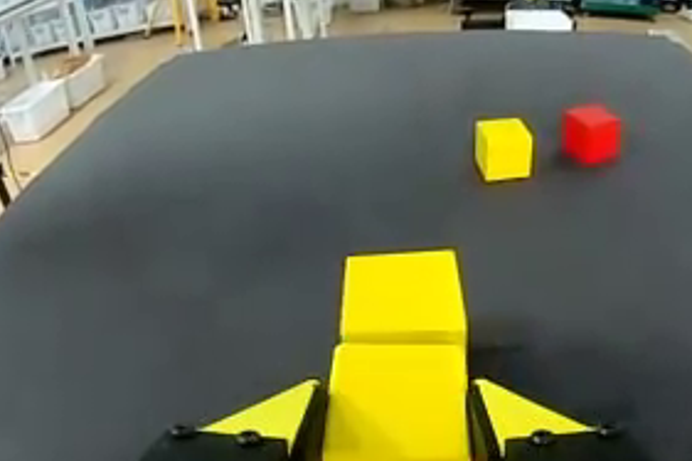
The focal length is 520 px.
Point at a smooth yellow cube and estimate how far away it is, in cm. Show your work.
Pixel: (402, 297)
Edges: (343, 300), (464, 300)
Apparent span = 464 − 343 = 121 px
True span ≈ 3.0 cm
Depth = focal length × true span ÷ apparent span = 520 × 3.0 ÷ 121 = 12.9 cm
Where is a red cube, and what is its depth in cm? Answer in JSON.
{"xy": [592, 131], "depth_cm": 33.9}
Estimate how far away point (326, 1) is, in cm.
331.4
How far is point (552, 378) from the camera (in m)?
0.206
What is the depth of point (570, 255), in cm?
27.3
